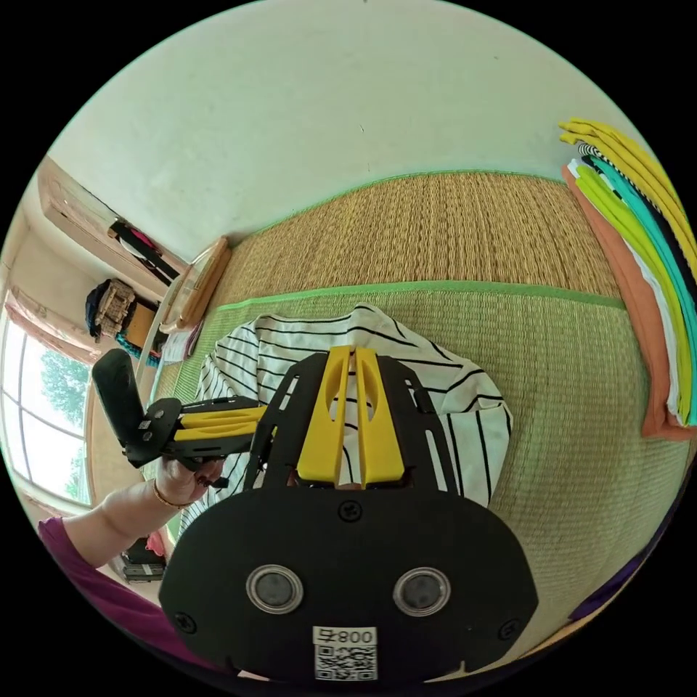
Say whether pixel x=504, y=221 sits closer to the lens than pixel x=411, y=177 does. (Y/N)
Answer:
Y.
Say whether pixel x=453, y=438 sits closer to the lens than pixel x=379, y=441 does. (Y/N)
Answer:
N.
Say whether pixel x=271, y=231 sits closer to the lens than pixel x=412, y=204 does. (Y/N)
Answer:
N.
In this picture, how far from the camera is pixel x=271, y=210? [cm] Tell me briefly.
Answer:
Looks like 51.7 cm.
